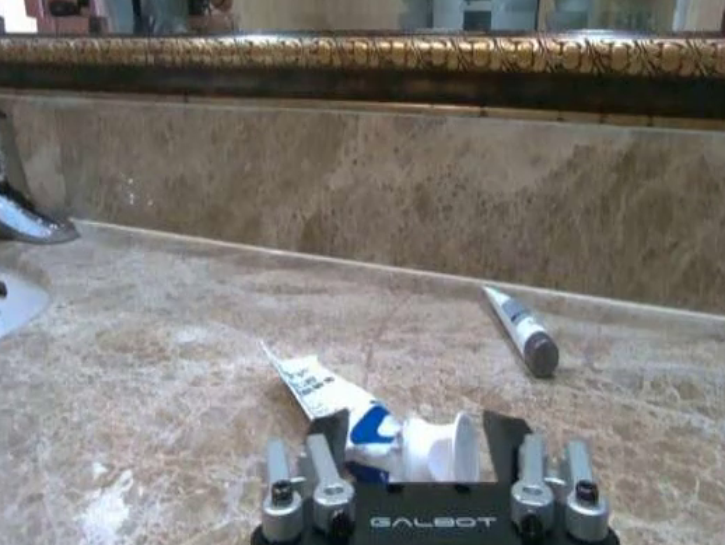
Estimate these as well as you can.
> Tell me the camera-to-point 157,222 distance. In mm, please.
Estimated at 604 millimeters.
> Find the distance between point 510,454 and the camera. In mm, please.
It's roughly 152 millimeters from the lens.
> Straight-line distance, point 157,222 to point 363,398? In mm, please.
Around 438 millimeters, point to point.
